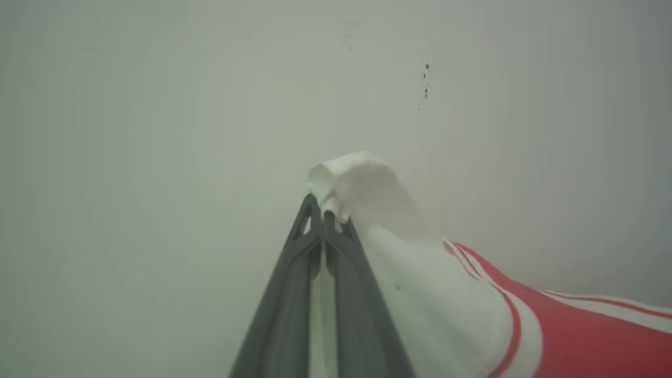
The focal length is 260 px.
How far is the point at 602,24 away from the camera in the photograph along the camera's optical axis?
329 millimetres

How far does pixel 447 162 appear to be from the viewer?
1.004ft

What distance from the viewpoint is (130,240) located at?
12.17 inches

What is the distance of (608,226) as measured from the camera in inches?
11.98

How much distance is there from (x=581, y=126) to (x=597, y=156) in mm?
44

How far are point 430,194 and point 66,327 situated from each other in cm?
51.1

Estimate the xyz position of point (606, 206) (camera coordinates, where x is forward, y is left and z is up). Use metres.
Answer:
(0.304, -0.340, -0.032)

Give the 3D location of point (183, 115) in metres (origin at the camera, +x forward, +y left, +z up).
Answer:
(0.300, 0.179, 0.077)

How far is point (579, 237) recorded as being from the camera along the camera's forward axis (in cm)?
30.6

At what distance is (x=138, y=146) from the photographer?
0.301 meters

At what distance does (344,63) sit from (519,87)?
214 mm

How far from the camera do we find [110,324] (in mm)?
320

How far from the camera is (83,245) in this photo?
12.23 inches

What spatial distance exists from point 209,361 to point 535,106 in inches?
20.37
